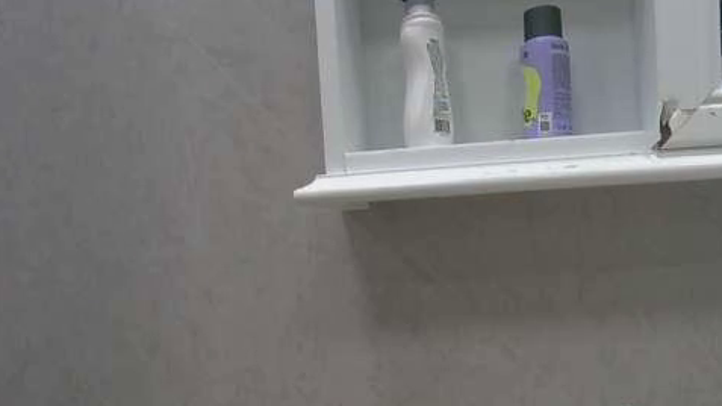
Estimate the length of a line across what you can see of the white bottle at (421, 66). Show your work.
Actual span ≈ 2.8 cm
Edge pixels: (404, 67), (445, 65)
Apparent span = √((445 − 404)² + (67 − 65)²) = 41 px
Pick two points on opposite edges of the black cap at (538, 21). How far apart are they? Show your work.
Actual span ≈ 2.4 cm
Edge pixels: (525, 23), (561, 20)
Apparent span = √((561 − 525)² + (23 − 20)²) = 36 px
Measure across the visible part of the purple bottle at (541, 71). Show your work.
Actual span ≈ 3.1 cm
Edge pixels: (523, 72), (570, 70)
Apparent span = √((570 − 523)² + (72 − 70)²) = 47 px
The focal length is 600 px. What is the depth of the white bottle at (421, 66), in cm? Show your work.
Distance = focal length × actual span / apparent span = 600 × 2.8 / 41 = 41.0 cm
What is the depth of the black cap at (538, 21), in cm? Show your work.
Distance = focal length × actual span / apparent span = 600 × 2.4 / 36 = 40.0 cm
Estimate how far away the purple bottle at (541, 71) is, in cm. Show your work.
Distance = focal length × actual span / apparent span = 600 × 3.1 / 47 = 39.6 cm
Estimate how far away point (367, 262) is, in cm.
47.0
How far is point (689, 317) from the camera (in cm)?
44.4
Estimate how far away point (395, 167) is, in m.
0.390
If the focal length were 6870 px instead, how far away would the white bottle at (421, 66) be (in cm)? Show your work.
Distance = focal length × actual span / apparent span = 6870 × 2.8 / 41 = 469.2 cm
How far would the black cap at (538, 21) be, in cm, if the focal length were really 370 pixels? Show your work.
Distance = focal length × actual span / apparent span = 370 × 2.4 / 36 = 24.7 cm
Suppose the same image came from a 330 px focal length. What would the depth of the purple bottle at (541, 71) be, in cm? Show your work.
Distance = focal length × actual span / apparent span = 330 × 3.1 / 47 = 21.8 cm
